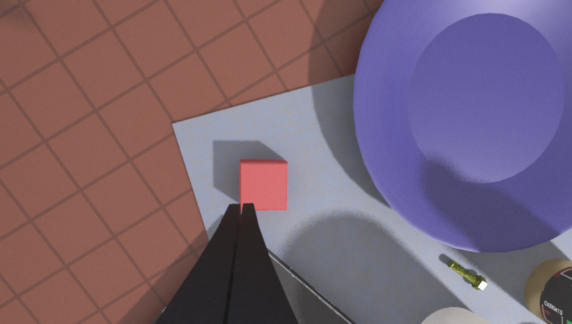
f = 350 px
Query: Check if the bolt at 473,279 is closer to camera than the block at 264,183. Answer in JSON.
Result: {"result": false}
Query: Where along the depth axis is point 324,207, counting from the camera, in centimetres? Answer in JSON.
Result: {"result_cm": 25.0}
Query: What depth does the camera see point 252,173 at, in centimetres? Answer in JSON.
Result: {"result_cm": 22.3}
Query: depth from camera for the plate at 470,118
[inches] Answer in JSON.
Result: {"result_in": 9.8}
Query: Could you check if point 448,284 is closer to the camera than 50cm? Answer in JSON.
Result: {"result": true}
